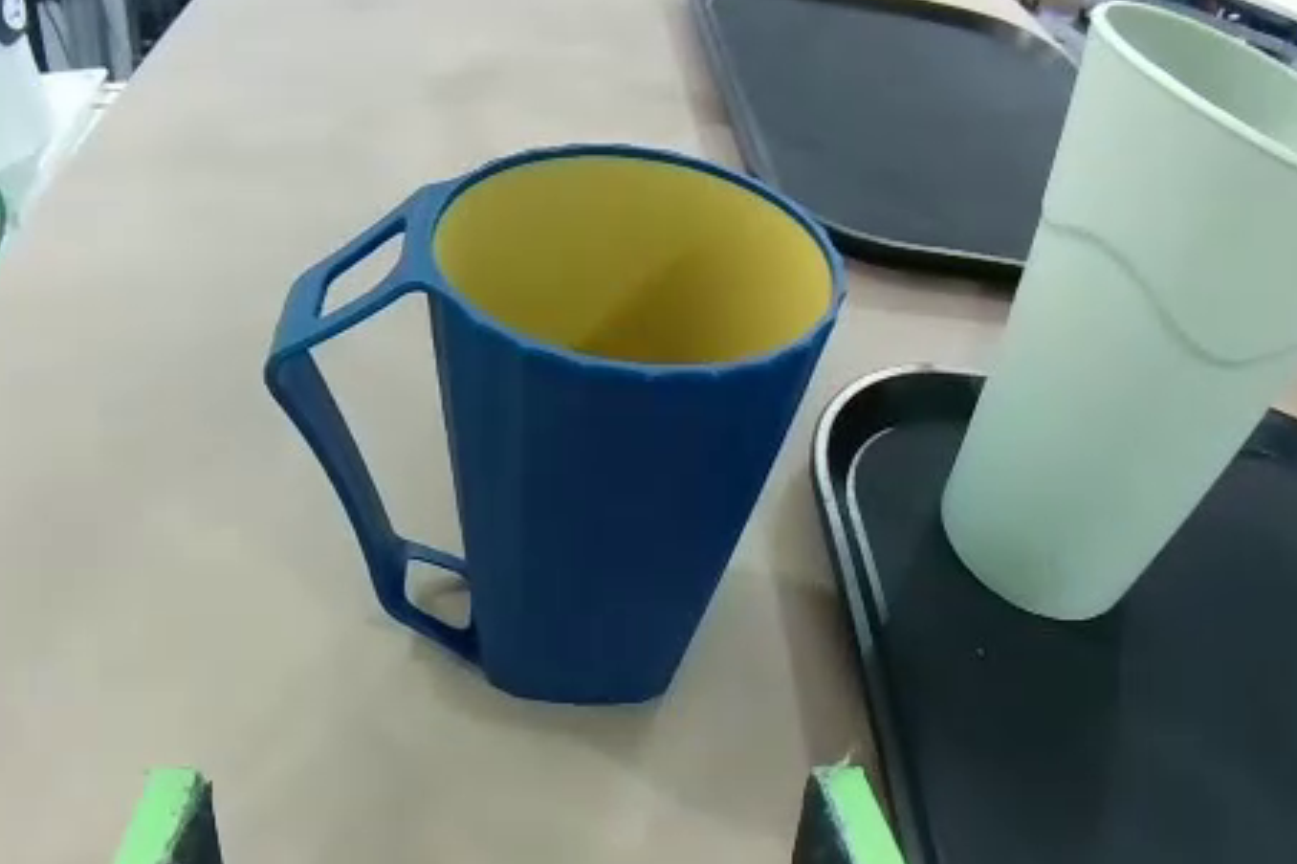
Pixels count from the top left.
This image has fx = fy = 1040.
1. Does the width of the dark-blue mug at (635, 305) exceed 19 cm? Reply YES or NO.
NO.
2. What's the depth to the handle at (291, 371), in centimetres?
19.6 cm.
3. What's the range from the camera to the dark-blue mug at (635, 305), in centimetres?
23.3 cm.
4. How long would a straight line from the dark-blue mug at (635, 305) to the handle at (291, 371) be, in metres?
0.083 m.
